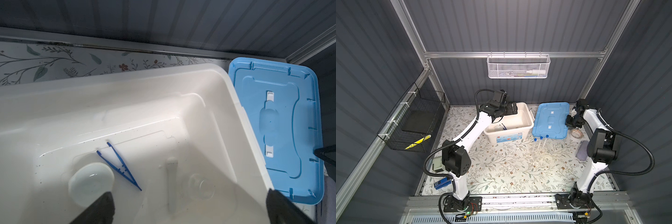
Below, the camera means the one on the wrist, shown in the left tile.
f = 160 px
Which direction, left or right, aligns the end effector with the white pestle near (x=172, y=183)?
left
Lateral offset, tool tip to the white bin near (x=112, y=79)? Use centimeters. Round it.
9 cm left
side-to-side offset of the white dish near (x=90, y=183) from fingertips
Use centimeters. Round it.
16 cm left
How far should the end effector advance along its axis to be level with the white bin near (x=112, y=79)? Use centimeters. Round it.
around 11 cm
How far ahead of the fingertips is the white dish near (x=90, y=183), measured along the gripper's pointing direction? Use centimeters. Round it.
around 12 cm
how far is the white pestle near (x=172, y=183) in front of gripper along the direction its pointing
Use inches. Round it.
around 7 in
